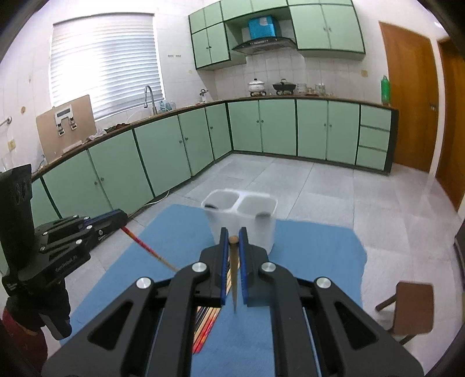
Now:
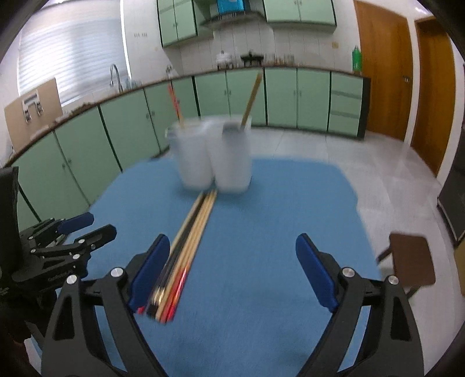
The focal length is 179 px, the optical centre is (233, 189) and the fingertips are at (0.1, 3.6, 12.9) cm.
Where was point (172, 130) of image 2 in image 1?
[206, 203]
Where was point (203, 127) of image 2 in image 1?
[236, 202]
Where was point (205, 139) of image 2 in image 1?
[237, 218]
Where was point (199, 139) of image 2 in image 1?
[230, 217]
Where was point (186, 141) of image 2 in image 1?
[218, 216]
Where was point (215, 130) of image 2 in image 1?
[247, 209]
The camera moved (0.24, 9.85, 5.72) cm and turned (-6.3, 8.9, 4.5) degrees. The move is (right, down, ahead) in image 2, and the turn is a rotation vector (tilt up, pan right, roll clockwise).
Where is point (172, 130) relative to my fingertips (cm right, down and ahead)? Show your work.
Same point in image 1: (206, 203)
Lens distortion: too large to triangulate
Depth ≈ 29.2 cm
Right of the camera ≈ -10.7 cm
Down from the camera ≈ -10.5 cm
From the fingertips = (right, down, depth) - fingertips = (-10.7, -10.5, 29.2) - (0.1, 3.6, 12.9) = (-10.8, -14.1, 16.3) cm
If I closed now, would that point be between the fingertips? no
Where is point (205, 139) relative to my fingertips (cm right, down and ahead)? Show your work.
Same point in image 1: (237, 218)
Lens distortion: small
Corrected for the turn = (237, 218) rotated by (6.3, -8.9, -4.5) degrees = (211, 199)
Disparity in y = 199 - 139 = 60 px
Pixels from centre = 199 - 189 = 10 px
Depth = (focal length · move down - pixels from centre · move ahead) / disparity = (179 · 9.85 - 10 · 5.72) / 60 = (1763.15 - 57.2) / 60 = 1705.95 / 60 = 28.4 cm
Right of the camera ≈ -4.6 cm
Down from the camera ≈ -8.2 cm
From the fingertips = (right, down, depth) - fingertips = (-4.6, -8.2, 28.4) - (0.1, 3.6, 12.9) = (-4.7, -11.8, 15.5) cm
If I closed now, would that point be between the fingertips? no
